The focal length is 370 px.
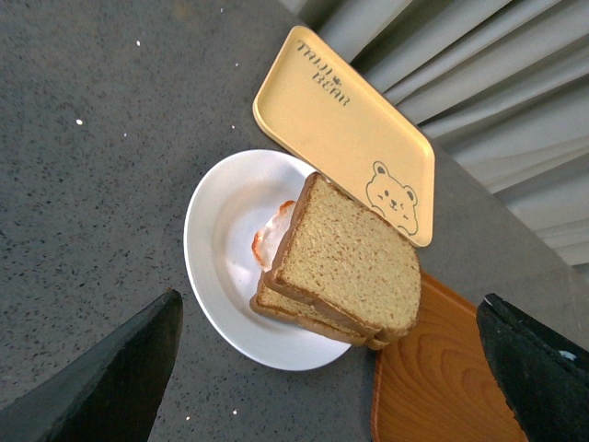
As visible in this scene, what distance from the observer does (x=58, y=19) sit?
310 mm

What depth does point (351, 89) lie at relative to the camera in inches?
21.78

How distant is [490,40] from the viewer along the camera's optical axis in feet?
1.598

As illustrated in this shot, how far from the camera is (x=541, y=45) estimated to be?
1.564ft

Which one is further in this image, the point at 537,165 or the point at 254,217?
the point at 537,165

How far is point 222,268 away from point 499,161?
57.8cm

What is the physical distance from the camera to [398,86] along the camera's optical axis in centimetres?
59.7

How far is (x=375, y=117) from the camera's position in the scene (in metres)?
0.567

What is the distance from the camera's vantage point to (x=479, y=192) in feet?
2.301

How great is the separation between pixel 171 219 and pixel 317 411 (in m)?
0.206

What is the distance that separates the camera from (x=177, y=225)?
0.997 ft

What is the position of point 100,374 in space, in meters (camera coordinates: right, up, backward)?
(-0.036, -0.028, -0.068)

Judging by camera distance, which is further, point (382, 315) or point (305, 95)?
point (305, 95)

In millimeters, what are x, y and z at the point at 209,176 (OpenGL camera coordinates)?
(-70, 41, -303)

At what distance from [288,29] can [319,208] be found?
328 mm

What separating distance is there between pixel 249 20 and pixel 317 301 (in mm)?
380

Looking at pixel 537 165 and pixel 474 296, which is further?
pixel 537 165

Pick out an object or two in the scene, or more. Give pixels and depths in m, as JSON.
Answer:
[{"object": "plate", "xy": [221, 248], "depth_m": 0.313}, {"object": "table", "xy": [93, 139], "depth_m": 0.289}, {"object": "bread", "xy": [350, 263], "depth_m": 0.312}]
